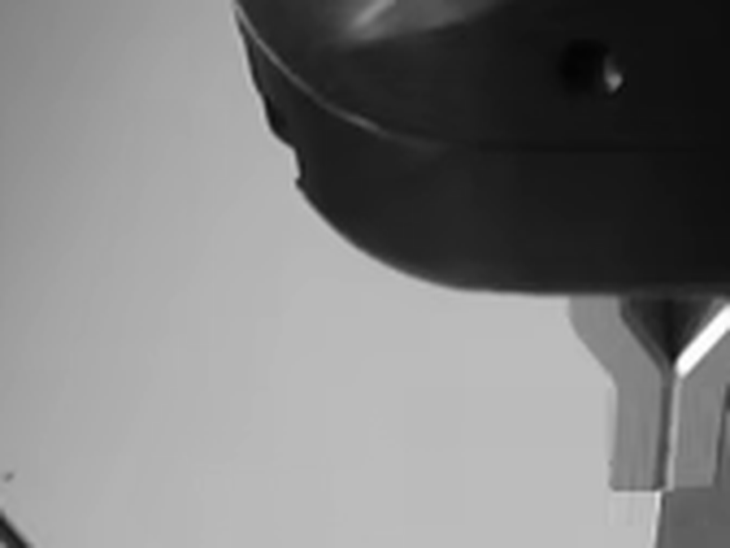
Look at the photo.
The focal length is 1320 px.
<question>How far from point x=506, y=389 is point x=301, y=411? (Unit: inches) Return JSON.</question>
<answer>{"estimate_in": 2.7}</answer>
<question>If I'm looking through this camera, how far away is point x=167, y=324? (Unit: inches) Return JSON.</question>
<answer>{"estimate_in": 18.9}</answer>
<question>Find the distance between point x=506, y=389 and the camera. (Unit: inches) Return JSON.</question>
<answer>{"estimate_in": 15.7}</answer>
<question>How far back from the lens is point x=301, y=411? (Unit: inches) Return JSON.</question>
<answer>{"estimate_in": 16.8}</answer>
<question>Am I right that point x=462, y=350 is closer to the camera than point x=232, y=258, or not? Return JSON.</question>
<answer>{"estimate": true}</answer>
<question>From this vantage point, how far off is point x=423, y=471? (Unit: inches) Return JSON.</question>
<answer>{"estimate_in": 15.5}</answer>
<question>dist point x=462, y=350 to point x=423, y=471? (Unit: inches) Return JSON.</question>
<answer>{"estimate_in": 1.7}</answer>
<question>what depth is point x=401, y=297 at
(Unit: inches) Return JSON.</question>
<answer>{"estimate_in": 17.3}</answer>
